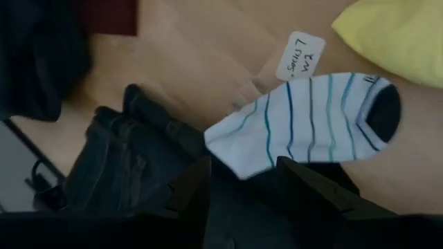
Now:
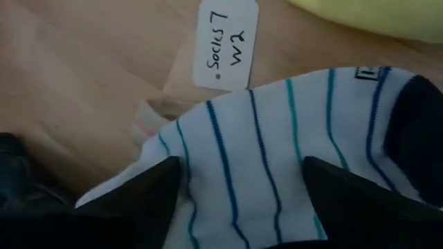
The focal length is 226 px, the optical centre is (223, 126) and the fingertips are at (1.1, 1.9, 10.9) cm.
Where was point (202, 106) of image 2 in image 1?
[283, 86]
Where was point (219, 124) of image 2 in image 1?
[291, 96]
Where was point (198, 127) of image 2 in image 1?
[279, 98]
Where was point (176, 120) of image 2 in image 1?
[268, 94]
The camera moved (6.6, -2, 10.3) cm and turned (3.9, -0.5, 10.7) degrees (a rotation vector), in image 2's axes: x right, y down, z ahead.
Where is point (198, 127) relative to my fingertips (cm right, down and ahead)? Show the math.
Same point in image 1: (279, 98)
Lens distortion: small
With the camera's turn undone = (279, 98) rotated by (-3.9, 0.5, -10.7) degrees = (276, 103)
Parallax in x = 276 − 198 = 78 px
Pixels from centre = 276 − 223 = 53 px
Depth = (focal length × move right − pixels from centre × move ahead) / parallax = (226 × 6.6 − 53 × 10.3) / 78 = (1491.6 − 545.9) / 78 = 945.7 / 78 = 12.1 cm
Right of the camera = (x − centre x) × depth / focal length = (198 − 223) × 12.1 / 226 = -1.3 cm
Down from the camera = (y − centre y) × depth / focal length = (127 − 126) × 12.1 / 226 = 0.1 cm
From the fingertips = (right, down, depth) − fingertips = (-1.3, 0.1, 12.1) − (1.1, 1.9, 10.9) = (-2.4, -1.8, 1.2) cm
Is that point where the fingertips would close? no
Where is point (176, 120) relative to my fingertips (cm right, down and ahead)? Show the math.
Same point in image 1: (268, 94)
Lens distortion: small
With the camera's turn undone = (268, 94) rotated by (-3.9, 0.5, -10.7) degrees = (264, 102)
Parallax in x = 264 − 176 = 88 px
Pixels from centre = 264 − 223 = 41 px
Depth = (focal length × move right − pixels from centre × move ahead) / parallax = (226 × 6.6 − 41 × 10.3) / 88 = (1491.6 − 422.3) / 88 = 1069.3 / 88 = 12.2 cm
Right of the camera = (x − centre x) × depth / focal length = (176 − 223) × 12.2 / 226 = -2.5 cm
Down from the camera = (y − centre y) × depth / focal length = (120 − 126) × 12.2 / 226 = -0.3 cm
From the fingertips = (right, down, depth) − fingertips = (-2.5, -0.3, 12.2) − (1.1, 1.9, 10.9) = (-3.6, -2.2, 1.3) cm
Is that point where the fingertips would close? no
